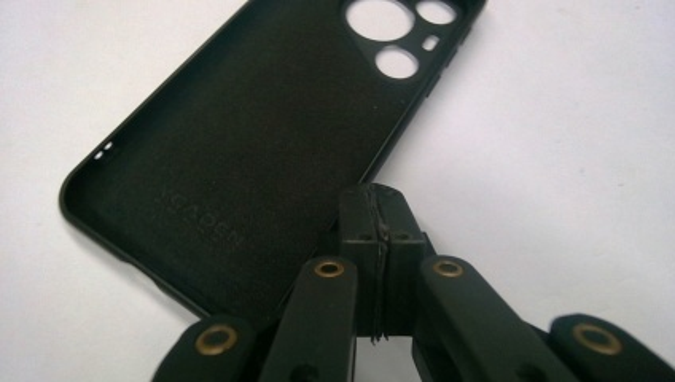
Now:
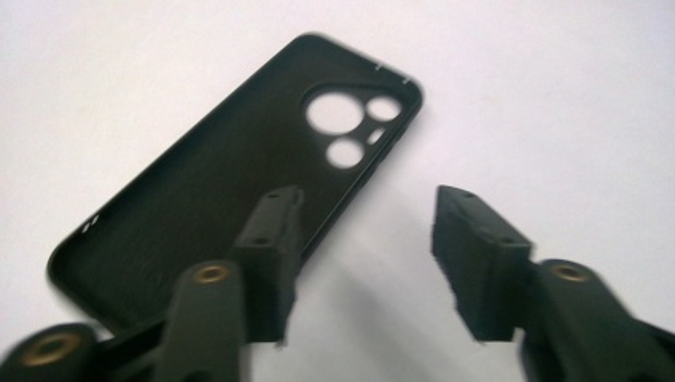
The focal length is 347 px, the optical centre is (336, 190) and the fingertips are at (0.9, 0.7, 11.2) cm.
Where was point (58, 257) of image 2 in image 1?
[69, 189]
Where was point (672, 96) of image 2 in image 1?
out of view
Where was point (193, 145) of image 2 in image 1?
[216, 56]
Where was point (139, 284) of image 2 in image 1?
[171, 218]
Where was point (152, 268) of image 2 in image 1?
[184, 200]
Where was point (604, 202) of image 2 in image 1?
out of view
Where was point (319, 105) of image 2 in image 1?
[360, 9]
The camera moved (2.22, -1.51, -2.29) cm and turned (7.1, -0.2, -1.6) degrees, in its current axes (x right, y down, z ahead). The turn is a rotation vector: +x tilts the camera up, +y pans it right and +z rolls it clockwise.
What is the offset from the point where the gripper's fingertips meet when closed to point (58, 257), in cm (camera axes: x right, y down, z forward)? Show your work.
Same point in image 1: (69, 189)
Lens distortion: small
With the camera's turn undone = (69, 189) rotated by (-7.1, 0.2, 1.6) degrees = (69, 225)
Disparity in y = 225 − 257 = -32 px
Pixels from centre = 225 − 190 = 35 px
Depth = (focal length × move down − pixels from centre × move ahead) ÷ disparity = (347 × (-1.51) − 35 × (-2.29)) ÷ (-32) = (-523.97 − (-80.15)) ÷ (-32) = -443.82 ÷ (-32) = 13.9 cm
Right of the camera ≈ -11.3 cm
Down from the camera ≈ 2.7 cm
From the fingertips = (right, down, depth) − fingertips = (-11.3, 2.7, 13.9) − (0.9, 0.7, 11.2) = (-12.2, 2.0, 2.7) cm
Between the fingers? no
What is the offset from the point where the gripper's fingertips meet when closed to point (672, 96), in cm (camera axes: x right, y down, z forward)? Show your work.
Same point in image 1: out of view, so can't triangulate
Estimated depth ≈ 20.5 cm
Right of the camera ≈ 20.0 cm
Down from the camera ≈ -5.6 cm
From the fingertips = (right, down, depth) − fingertips = (20.0, -5.6, 20.5) − (0.9, 0.7, 11.2) = (19.1, -6.3, 9.3) cm
Between the fingers? no
